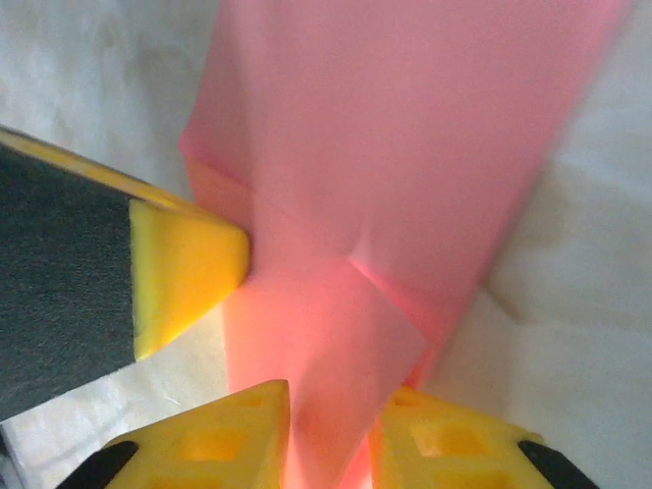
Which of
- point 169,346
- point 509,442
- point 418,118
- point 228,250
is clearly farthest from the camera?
point 169,346

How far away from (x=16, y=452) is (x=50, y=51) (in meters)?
0.24

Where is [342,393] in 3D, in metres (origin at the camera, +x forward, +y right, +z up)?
(0.100, 0.004, -0.036)

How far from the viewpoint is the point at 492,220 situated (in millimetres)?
78

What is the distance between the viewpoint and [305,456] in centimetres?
10.9

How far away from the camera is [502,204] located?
77 mm

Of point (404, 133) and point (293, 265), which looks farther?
point (293, 265)

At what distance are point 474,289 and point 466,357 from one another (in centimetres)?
1.5

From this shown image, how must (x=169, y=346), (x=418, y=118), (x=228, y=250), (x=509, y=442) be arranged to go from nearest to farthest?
(x=509, y=442), (x=418, y=118), (x=228, y=250), (x=169, y=346)

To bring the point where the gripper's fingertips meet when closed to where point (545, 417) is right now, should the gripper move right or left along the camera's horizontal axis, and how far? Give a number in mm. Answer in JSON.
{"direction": "right", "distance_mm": 41}

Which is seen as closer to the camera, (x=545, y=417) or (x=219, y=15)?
(x=545, y=417)

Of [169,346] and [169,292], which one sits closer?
[169,292]

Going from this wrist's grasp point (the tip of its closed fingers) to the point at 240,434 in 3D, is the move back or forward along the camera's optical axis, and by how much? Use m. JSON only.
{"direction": "back", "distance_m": 0.025}

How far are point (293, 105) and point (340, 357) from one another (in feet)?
0.21

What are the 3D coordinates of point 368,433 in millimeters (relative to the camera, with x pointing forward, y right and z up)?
(91, 10, -42)

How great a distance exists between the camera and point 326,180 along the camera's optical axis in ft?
0.33

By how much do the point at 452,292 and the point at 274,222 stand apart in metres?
0.05

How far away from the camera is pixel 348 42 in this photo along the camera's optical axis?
9.3cm

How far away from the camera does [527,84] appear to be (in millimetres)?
73

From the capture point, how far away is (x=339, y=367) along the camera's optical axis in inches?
3.93

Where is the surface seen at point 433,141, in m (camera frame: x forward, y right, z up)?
(0.084, 0.022, 0.023)

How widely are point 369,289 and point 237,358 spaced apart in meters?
0.05

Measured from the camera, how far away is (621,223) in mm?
67

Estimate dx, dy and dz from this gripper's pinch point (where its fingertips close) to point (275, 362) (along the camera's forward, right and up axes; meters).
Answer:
(0.020, -0.015, 0.003)

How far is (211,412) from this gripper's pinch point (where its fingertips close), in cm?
3.0

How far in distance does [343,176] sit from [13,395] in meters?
0.08

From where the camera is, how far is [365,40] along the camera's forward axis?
0.297 ft
